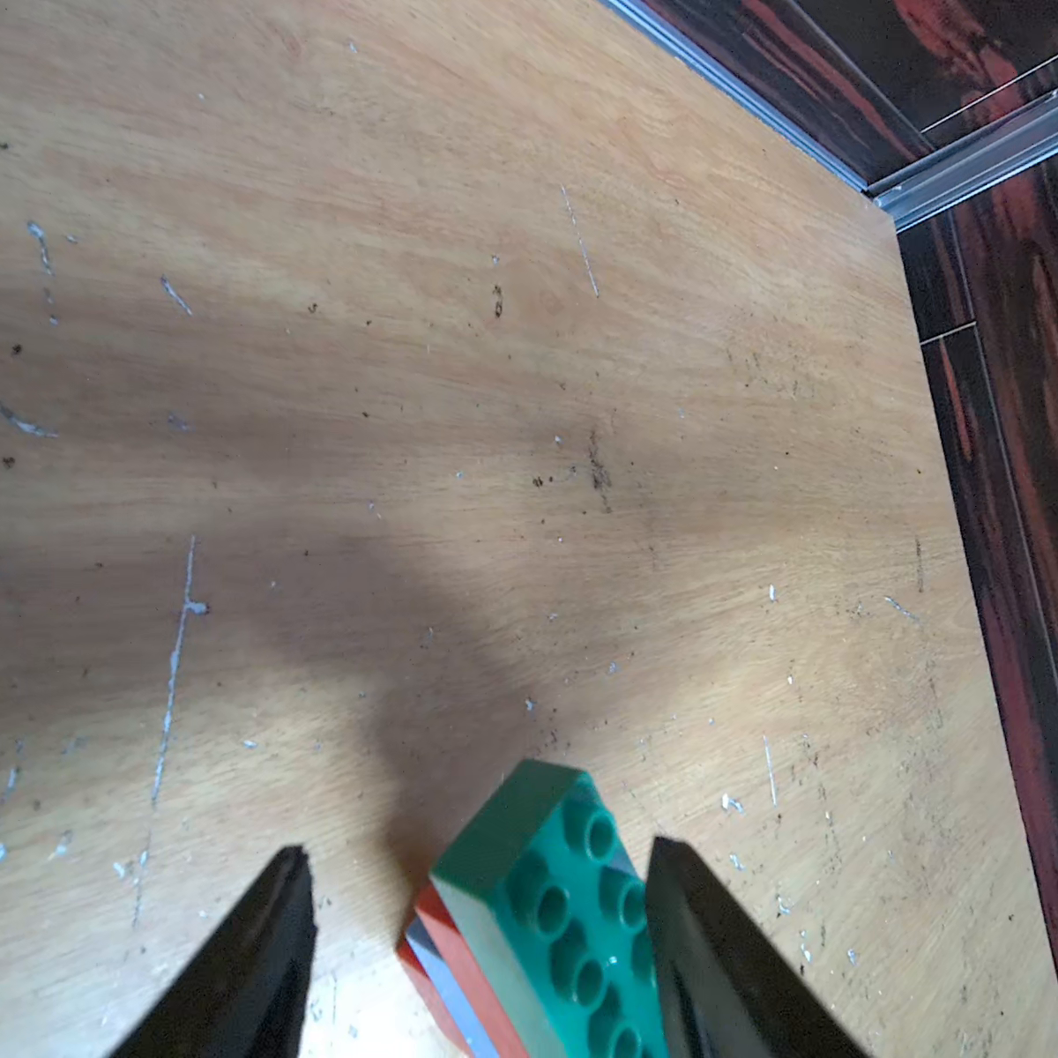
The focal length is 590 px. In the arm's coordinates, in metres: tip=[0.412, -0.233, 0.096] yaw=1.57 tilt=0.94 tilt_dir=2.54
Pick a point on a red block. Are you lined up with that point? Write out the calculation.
Red block: pixel (495, 1026)
Spot straight below the gripper: (280, 805)
Gap right in the picture ≈ 0.037 m
Gap up in the picture ≈ -0.042 m
Picture right, in the arm's axes = (cos(yaw), sin(yaw)) = (cos(1.57), sin(1.57)) = (0.001, 1.000)
Picture up, in the arm's axes = (-sin(yaw), cos(yaw)) = (-1.000, 0.001)
Move = gap right × picture right + gap up × picture up = 0.037 × (0.001, 1.000) + (-0.042) × (-1.000, 0.001) = (0.042, 0.037) m
Target = tip + move = (0.412, -0.233) + (0.042, 0.037) = (0.454, -0.196) m
Length of the move = √(0.042² + 0.037²) = 0.056 m
Lined up (within 0.02 m)? 0.056 ≥ 0.02, so no
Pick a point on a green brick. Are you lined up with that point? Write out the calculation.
Green brick: pixel (536, 883)
Spot straight below the gripper: (280, 805)
Gap right in the picture ≈ 0.025 m
Gap up in the picture ≈ -0.008 m
Picture right, in the arm's axes = (cos(yaw), sin(yaw)) = (cos(1.57), sin(1.57)) = (0.001, 1.000)
Picture up, in the arm's axes = (-sin(yaw), cos(yaw)) = (-1.000, 0.001)
Move = gap right × picture right + gap up × picture up = 0.025 × (0.001, 1.000) + (-0.008) × (-1.000, 0.001) = (0.008, 0.025) m
Target = tip + move = (0.412, -0.233) + (0.008, 0.025) = (0.420, -0.208) m
Length of the move = √(0.008² + 0.025²) = 0.026 m
Lined up (within 0.02 m)? 0.026 ≥ 0.02, so no
